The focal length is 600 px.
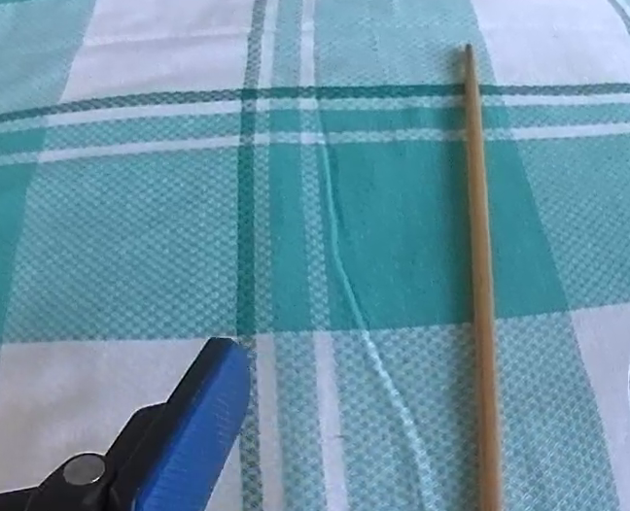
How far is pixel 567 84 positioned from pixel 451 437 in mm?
155

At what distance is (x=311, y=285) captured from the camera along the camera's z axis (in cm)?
18.0

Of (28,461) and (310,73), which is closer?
(28,461)

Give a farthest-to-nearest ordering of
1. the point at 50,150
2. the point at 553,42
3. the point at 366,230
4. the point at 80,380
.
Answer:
the point at 553,42
the point at 50,150
the point at 366,230
the point at 80,380

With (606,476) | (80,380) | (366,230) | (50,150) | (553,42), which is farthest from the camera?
(553,42)

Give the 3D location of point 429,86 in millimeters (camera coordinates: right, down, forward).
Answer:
(43, -65, 224)

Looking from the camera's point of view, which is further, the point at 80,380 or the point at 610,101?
the point at 610,101

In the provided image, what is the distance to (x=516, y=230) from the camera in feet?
0.62

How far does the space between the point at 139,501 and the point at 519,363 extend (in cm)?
12.3

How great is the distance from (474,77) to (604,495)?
159 millimetres

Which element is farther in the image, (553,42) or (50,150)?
(553,42)

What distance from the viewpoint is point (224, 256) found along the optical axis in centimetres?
18.7

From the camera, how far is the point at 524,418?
157 millimetres

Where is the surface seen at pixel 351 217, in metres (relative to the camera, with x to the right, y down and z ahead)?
(0.012, -0.012, 0.194)

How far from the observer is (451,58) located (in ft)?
0.76

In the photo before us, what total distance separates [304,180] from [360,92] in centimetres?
4.7

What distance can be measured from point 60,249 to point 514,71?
0.19 metres

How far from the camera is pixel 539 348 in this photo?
168mm

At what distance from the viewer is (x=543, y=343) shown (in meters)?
0.17

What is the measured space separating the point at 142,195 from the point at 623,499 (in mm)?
177

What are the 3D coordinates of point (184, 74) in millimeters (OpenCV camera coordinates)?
(-54, -70, 229)

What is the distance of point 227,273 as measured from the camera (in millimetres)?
184

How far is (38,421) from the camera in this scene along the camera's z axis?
15.9 cm
